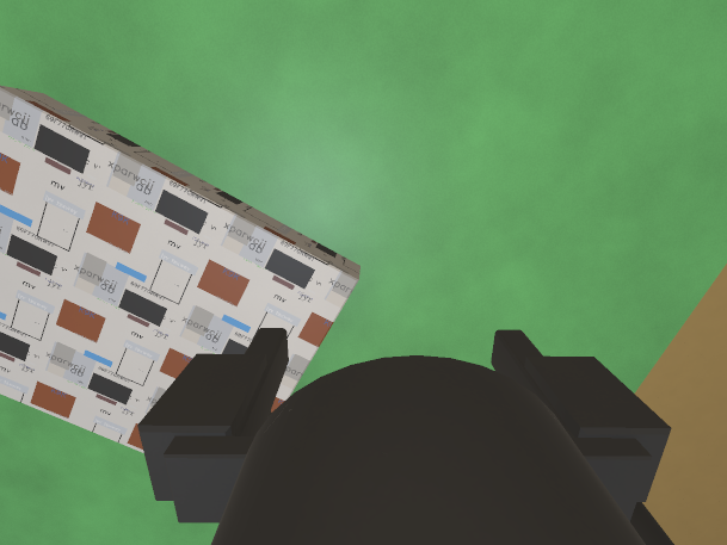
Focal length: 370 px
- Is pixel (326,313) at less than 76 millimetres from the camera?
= No.
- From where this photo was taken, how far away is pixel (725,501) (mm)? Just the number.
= 1298
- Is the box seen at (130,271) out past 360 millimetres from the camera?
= No.
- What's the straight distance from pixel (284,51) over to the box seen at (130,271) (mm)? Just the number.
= 128
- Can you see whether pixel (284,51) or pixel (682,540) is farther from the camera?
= pixel (682,540)
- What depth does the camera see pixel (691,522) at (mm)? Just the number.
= 1333
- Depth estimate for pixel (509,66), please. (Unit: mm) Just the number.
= 172
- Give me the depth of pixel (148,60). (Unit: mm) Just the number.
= 175
